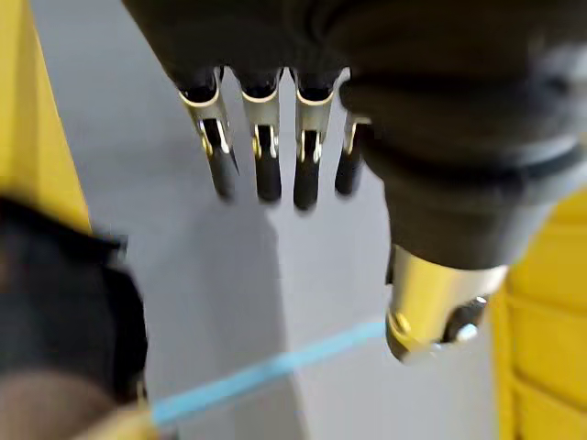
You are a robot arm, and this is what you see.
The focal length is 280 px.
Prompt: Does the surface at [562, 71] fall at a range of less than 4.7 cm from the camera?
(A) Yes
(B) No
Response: B

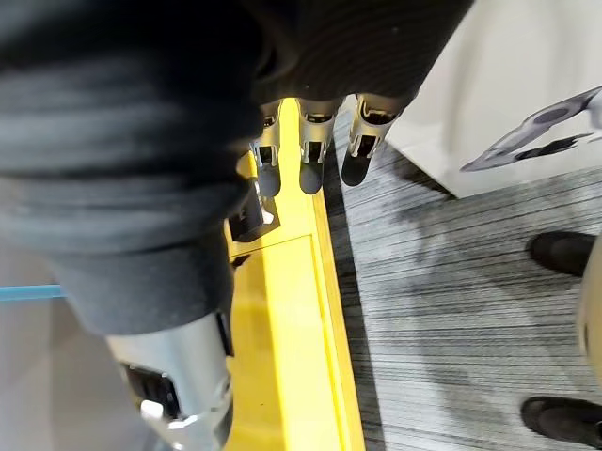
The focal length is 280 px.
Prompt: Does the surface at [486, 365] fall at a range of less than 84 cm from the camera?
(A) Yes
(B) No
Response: A

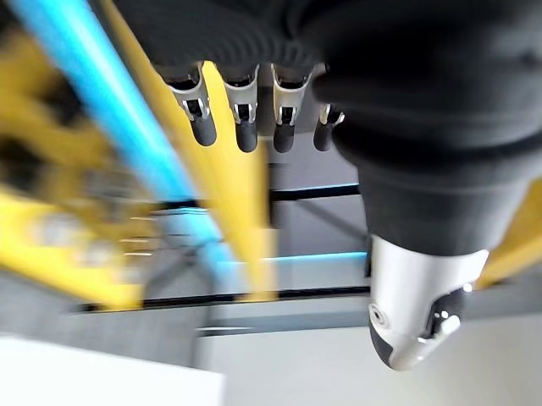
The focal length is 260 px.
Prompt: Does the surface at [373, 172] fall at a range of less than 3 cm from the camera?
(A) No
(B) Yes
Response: A

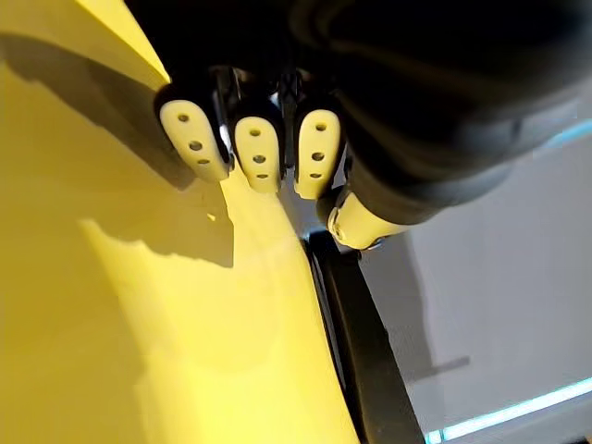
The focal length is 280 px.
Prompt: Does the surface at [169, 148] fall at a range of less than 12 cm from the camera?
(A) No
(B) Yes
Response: B

